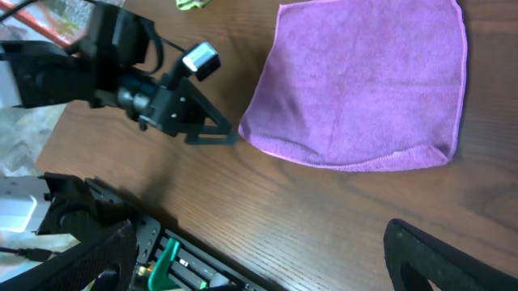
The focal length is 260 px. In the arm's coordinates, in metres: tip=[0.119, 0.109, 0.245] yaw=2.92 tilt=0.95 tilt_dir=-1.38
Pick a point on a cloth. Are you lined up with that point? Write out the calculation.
Cloth: pixel (354, 109)
Where the gripper would land if lowered straight down: (364, 254)
Gap right in the picture ≈ 0.014 m, after correcting for the viewing angle (in raw pixels, the point is left of the landing spot)
Gap up in the picture ≈ 0.187 m
Picture right, in the arm's axes = (cos(yaw), sin(yaw)) = (cos(2.92), sin(2.92)) = (-0.976, 0.220)
Picture up, in the arm's axes = (-sin(yaw), cos(yaw)) = (-0.220, -0.976)
Move = gap right · picture right + gap up · picture up = 0.014 · (-0.976, 0.220) + 0.187 · (-0.220, -0.976) = (-0.055, -0.179) m
Target = tip + move = (0.119, 0.109) + (-0.055, -0.179) = (0.064, -0.070) m
Distance to move = √((-0.055)² + (-0.179)²) = 0.187 m
Lined up (within 0.02 m)? 0.187 ≥ 0.02, so no
